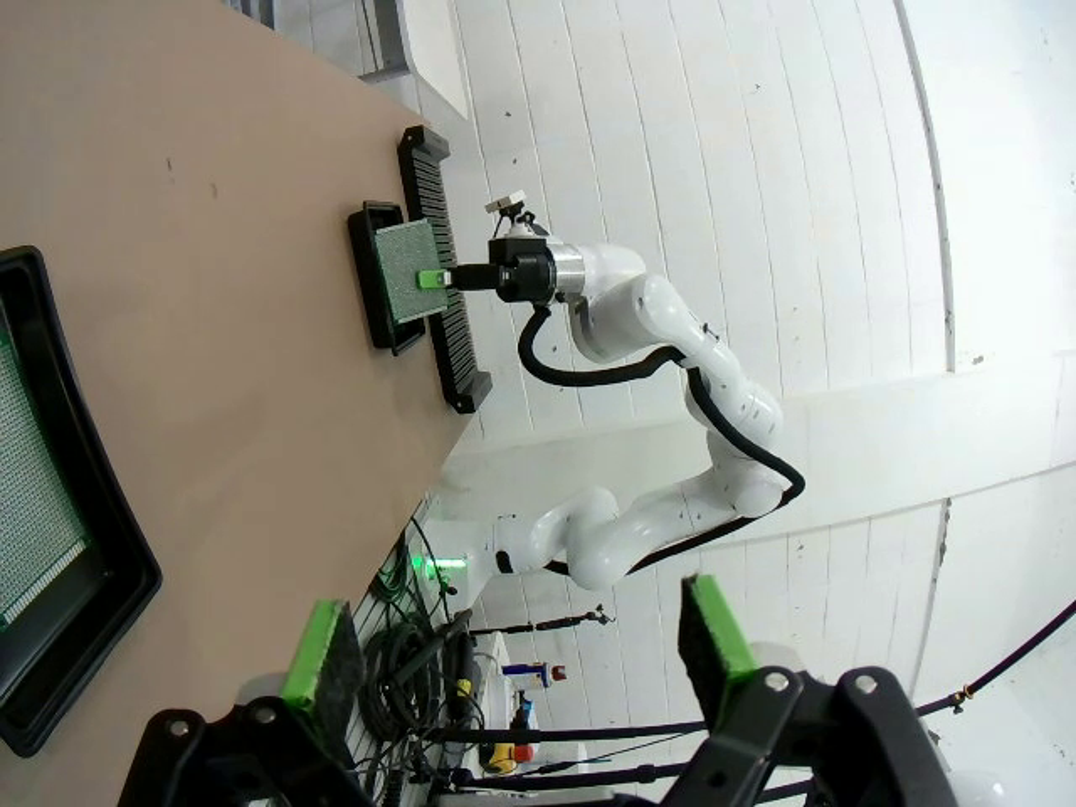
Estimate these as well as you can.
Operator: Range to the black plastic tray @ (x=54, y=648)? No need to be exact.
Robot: About 21 cm.
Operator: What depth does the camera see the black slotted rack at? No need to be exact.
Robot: About 91 cm.
